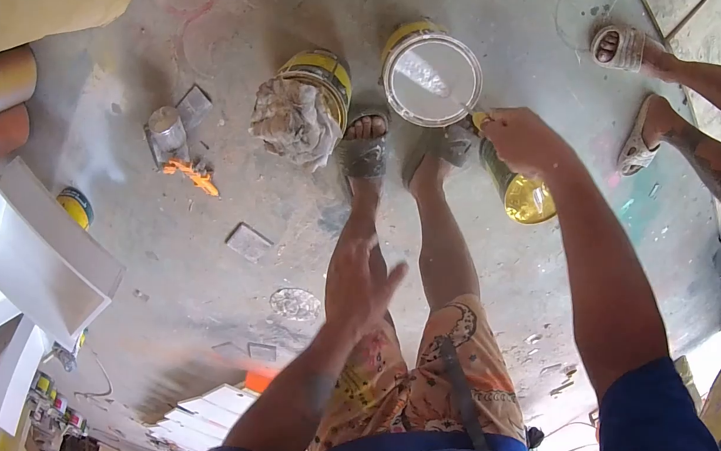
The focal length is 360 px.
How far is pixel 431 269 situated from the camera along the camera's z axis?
693mm

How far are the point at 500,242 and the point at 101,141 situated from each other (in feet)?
4.008

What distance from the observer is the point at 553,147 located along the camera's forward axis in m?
0.319

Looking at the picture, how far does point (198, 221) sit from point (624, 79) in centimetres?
124.6

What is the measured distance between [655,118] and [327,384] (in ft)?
3.229

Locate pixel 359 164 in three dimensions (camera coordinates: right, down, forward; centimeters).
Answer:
(-0.3, -13.5, 79.9)

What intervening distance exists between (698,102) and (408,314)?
119.7 centimetres

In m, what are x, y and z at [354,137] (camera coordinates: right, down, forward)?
(-0.014, -0.196, 0.793)

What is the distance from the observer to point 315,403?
0.381 metres

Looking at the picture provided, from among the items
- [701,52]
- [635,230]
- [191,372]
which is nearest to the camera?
[701,52]

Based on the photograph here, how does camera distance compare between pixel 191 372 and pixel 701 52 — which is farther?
pixel 191 372

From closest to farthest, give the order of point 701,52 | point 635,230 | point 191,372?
point 701,52 → point 635,230 → point 191,372

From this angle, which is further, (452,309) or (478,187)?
(478,187)

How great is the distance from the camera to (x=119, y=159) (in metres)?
0.835

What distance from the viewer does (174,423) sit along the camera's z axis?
1819mm

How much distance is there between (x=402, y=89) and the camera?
60.9cm

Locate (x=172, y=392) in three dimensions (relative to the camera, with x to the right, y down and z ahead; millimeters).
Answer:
(-1044, 929, 1635)

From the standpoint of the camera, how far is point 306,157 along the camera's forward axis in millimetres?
610

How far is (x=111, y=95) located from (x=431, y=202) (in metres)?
0.856

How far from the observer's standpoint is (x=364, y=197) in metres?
0.809

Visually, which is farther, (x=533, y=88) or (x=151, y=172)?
(x=151, y=172)

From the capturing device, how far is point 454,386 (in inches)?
18.77

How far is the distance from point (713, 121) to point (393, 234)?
1.163 m
